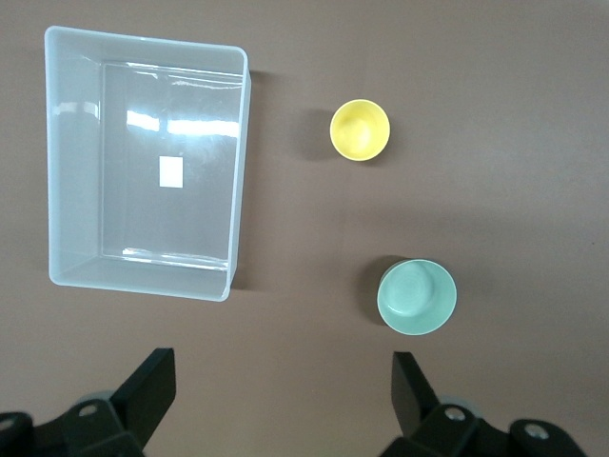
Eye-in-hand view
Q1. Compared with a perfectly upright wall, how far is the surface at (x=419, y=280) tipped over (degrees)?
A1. 87 deg

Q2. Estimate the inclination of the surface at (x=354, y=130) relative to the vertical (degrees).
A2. 78 deg

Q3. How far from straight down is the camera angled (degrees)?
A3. 9 deg

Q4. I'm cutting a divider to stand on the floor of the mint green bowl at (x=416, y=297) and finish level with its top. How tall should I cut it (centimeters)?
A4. 3.9cm

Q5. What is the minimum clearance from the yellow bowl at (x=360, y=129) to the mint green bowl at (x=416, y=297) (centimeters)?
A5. 17.2cm

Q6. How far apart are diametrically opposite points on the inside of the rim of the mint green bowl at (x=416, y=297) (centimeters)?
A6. 10.7cm

